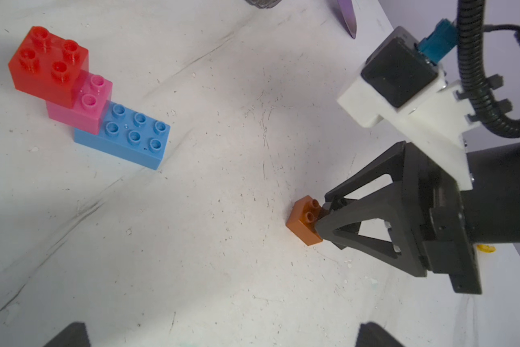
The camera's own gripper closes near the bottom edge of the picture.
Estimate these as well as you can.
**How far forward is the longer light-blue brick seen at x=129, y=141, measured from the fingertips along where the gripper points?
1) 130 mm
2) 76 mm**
1)

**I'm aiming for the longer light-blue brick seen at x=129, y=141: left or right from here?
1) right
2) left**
2)

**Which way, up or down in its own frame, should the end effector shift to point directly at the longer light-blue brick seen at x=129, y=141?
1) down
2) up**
2)

